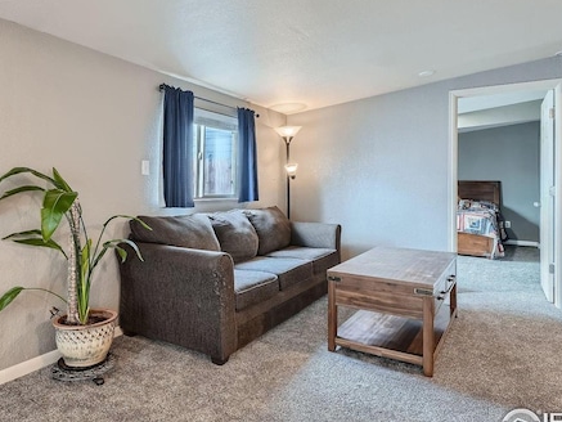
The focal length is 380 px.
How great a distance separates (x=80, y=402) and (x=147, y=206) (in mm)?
1462

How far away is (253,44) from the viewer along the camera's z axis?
8.71ft

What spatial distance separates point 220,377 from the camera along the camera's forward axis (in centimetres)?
212

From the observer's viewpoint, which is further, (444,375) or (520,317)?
(520,317)

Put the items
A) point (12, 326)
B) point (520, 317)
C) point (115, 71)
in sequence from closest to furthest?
point (12, 326)
point (115, 71)
point (520, 317)

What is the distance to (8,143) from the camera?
1.98m

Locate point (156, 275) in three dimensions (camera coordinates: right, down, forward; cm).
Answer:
(-84, 43, 246)

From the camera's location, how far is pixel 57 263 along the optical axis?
7.39 ft

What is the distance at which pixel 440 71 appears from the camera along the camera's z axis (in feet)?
12.2

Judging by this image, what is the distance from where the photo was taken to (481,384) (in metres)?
2.17

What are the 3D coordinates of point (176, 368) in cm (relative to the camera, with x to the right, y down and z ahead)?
(-62, 93, 221)

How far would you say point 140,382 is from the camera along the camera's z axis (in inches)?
80.0

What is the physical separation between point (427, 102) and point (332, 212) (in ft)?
5.23

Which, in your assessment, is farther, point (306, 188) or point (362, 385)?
point (306, 188)

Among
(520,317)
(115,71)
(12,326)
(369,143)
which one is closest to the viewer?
(12,326)

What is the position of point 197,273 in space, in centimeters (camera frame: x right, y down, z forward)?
(-52, 38, 229)

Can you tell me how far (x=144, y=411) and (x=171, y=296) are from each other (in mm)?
747

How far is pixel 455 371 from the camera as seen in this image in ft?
7.57

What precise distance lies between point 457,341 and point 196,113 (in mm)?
2804

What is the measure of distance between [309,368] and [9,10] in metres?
2.59

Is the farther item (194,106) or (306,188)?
(306,188)

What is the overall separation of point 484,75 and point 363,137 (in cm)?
128

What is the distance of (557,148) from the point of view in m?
3.51
